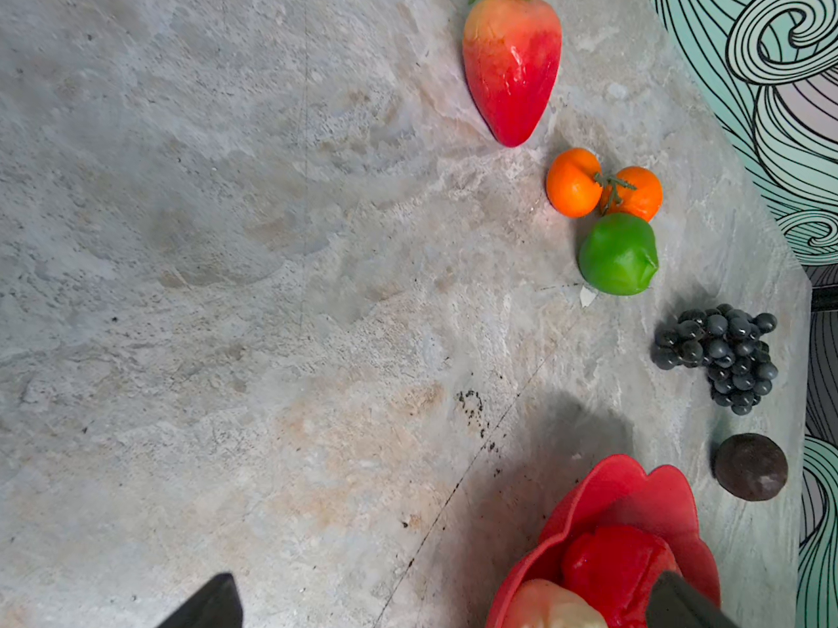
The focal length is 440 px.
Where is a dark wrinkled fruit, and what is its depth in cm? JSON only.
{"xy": [749, 462], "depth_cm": 42.2}
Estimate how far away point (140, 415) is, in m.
0.163
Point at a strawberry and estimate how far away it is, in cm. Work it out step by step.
Location: (512, 33)
Edges: (463, 41), (559, 60)
Apparent span = sqrt((559 - 463)**2 + (60 - 41)**2) = 98 px
Actual span ~ 5.7 cm
Distance = focal length * actual span / apparent span = 440 * 5.7 / 98 = 25.6 cm
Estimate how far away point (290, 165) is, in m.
0.203
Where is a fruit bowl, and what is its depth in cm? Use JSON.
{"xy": [617, 495], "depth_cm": 29.5}
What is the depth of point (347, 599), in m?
0.207
